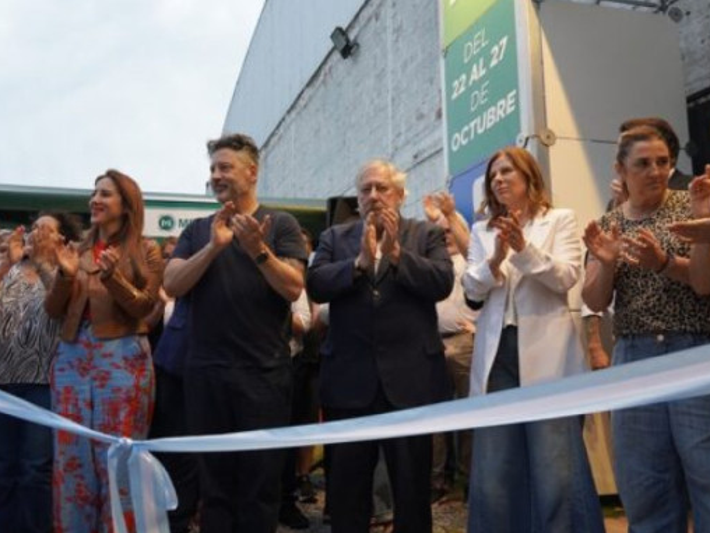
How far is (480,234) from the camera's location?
10.3 feet

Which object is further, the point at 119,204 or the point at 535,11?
the point at 535,11

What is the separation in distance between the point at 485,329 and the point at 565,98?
2380 millimetres

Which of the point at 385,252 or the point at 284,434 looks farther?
the point at 385,252

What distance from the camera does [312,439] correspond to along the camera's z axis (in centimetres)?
202

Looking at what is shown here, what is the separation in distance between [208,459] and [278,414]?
1.03ft

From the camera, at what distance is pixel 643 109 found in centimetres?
503

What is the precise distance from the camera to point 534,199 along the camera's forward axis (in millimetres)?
3074

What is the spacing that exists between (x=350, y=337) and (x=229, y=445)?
1.01 meters

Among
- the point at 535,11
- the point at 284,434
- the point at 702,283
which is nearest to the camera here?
the point at 284,434

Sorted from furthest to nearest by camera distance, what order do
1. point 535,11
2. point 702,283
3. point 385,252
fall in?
point 535,11, point 385,252, point 702,283

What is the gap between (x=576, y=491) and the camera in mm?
2715

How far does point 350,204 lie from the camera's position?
4533 mm

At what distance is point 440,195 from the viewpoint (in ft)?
12.9

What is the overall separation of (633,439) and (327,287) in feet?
4.09

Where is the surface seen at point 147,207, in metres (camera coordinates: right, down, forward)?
(-2.01, -0.57, 7.12)

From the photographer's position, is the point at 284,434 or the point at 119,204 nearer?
the point at 284,434

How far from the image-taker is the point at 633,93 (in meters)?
5.02

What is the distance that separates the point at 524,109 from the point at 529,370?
242 cm

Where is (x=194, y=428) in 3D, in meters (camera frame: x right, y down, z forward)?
(-0.62, 0.63, 2.86)

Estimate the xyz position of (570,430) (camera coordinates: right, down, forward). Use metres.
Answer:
(0.77, 0.58, 2.74)

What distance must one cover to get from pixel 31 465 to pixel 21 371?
0.52 m

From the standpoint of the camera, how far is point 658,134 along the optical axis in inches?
112
